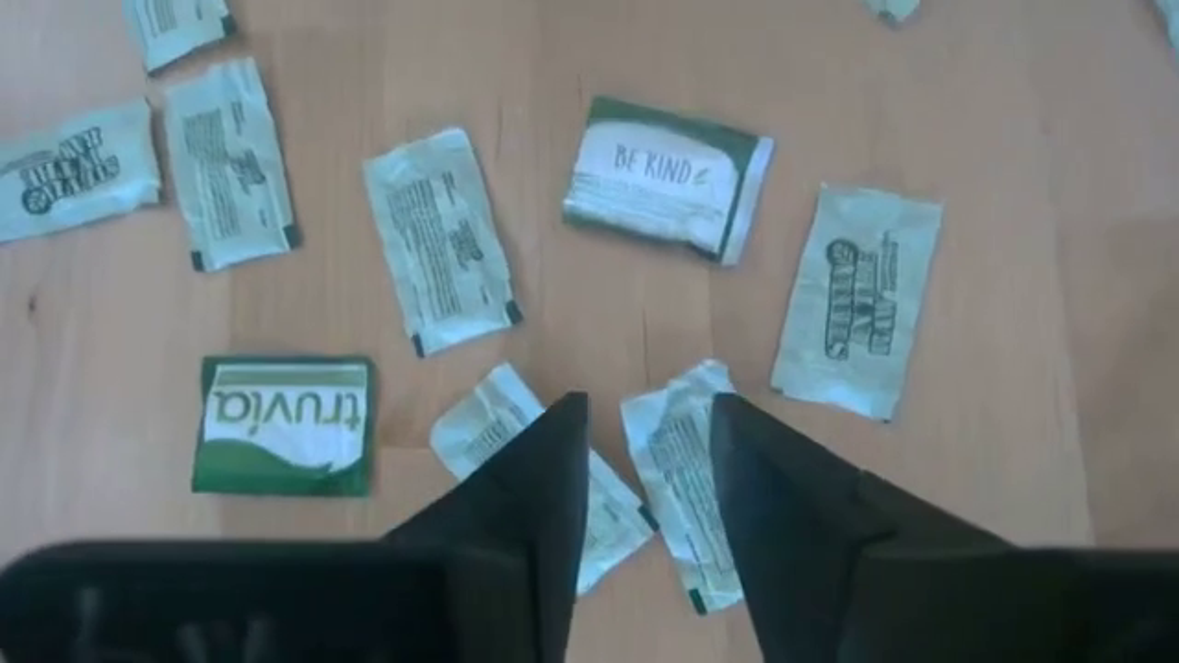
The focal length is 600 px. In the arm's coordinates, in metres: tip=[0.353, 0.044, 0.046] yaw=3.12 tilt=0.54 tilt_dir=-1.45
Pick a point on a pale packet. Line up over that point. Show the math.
Pale packet: pixel (80, 172)
Spot straight below the gripper: (644, 432)
Offset right in the picture ≈ -0.174 m
Offset up in the picture ≈ 0.078 m
Picture right, in the arm's axes = (cos(yaw), sin(yaw)) = (cos(3.12), sin(3.12)) = (-1.000, 0.022)
Picture up, in the arm's axes = (-sin(yaw), cos(yaw)) = (-0.022, -1.000)
Move = offset right * picture right + offset up * picture up = -0.174 * (-1.000, 0.022) + 0.078 * (-0.022, -1.000) = (0.172, -0.082) m
New position = tip + move = (0.353, 0.044) + (0.172, -0.082) = (0.525, -0.038) m
Distance to move = sqrt(0.172^2 + (-0.082)^2) = 0.191 m
Lined up to begin with (within 0.02 m)? 0.191 >= 0.02, so no
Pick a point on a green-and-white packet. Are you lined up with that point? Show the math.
Green-and-white packet: pixel (669, 413)
Spot straight below the gripper: (644, 432)
Offset right in the picture ≈ 0.007 m
Offset up in the picture ≈ 0.004 m
Picture right, in the arm's axes = (cos(yaw), sin(yaw)) = (cos(3.12), sin(3.12)) = (-1.000, 0.022)
Picture up, in the arm's axes = (-sin(yaw), cos(yaw)) = (-0.022, -1.000)
Move = offset right * picture right + offset up * picture up = 0.007 * (-1.000, 0.022) + 0.004 * (-0.022, -1.000) = (-0.007, -0.004) m
New position = tip + move = (0.353, 0.044) + (-0.007, -0.004) = (0.346, 0.040) m
Distance to move = sqrt((-0.007)^2 + (-0.004)^2) = 0.008 m
Lined up (within 0.02 m)? 0.008 < 0.02, so yes
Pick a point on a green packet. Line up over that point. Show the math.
Green packet: pixel (284, 441)
Spot straight below the gripper: (644, 432)
Offset right in the picture ≈ -0.102 m
Offset up in the picture ≈ -0.003 m
Picture right, in the arm's axes = (cos(yaw), sin(yaw)) = (cos(3.12), sin(3.12)) = (-1.000, 0.022)
Picture up, in the arm's axes = (-sin(yaw), cos(yaw)) = (-0.022, -1.000)
Move = offset right * picture right + offset up * picture up = -0.102 * (-1.000, 0.022) + (-0.003) * (-0.022, -1.000) = (0.102, 0.001) m
New position = tip + move = (0.353, 0.044) + (0.102, 0.001) = (0.455, 0.045) m
Distance to move = sqrt(0.102^2 + 0.001^2) = 0.102 m
Lined up to begin with (within 0.02 m)? 0.102 >= 0.02, so no
